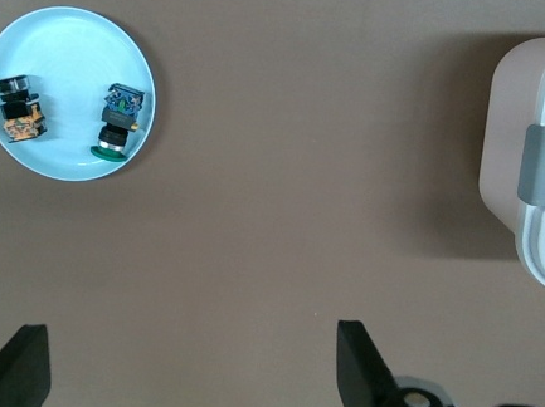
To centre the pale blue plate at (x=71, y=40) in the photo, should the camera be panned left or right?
left
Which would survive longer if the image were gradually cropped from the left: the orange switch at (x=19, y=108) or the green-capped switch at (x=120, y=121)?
the green-capped switch
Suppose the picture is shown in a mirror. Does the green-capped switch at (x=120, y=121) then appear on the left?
no
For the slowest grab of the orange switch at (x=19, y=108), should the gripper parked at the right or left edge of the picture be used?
right
